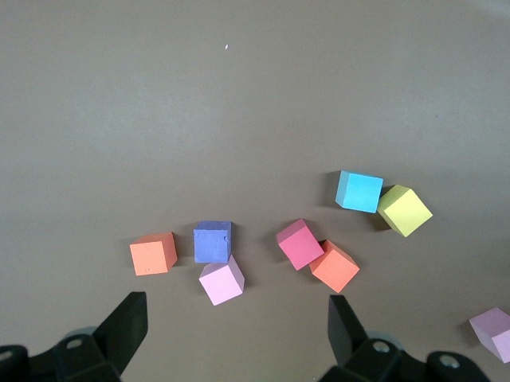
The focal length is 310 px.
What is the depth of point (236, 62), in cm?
55.1
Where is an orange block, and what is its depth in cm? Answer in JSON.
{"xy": [335, 267], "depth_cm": 54.9}
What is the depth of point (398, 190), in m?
0.555
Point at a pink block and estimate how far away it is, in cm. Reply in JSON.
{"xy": [298, 243], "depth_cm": 54.3}
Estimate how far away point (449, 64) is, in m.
0.546
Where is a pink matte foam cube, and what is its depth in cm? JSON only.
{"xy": [491, 325], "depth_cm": 58.2}
